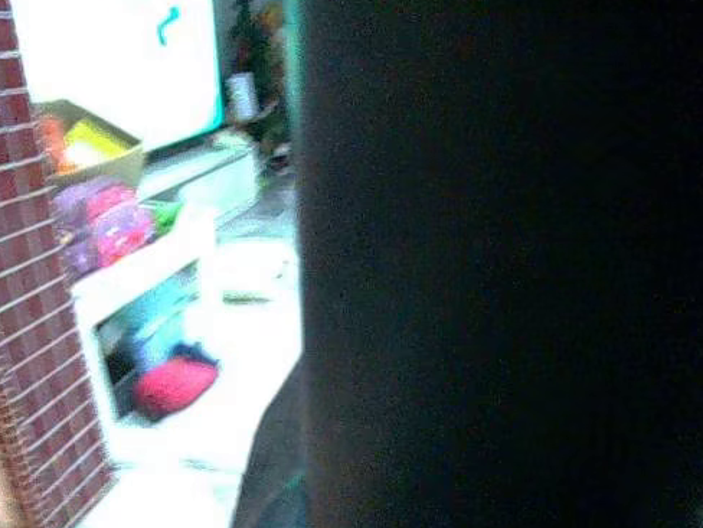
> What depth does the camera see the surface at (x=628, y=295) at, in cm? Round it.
5 cm
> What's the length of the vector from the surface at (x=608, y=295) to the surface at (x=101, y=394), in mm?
1249 mm
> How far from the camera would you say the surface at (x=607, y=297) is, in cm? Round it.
5 cm
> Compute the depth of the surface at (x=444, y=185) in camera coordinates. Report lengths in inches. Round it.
2 in
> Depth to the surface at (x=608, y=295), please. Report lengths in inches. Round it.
2 in
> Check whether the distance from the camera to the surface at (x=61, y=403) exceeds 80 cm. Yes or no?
yes
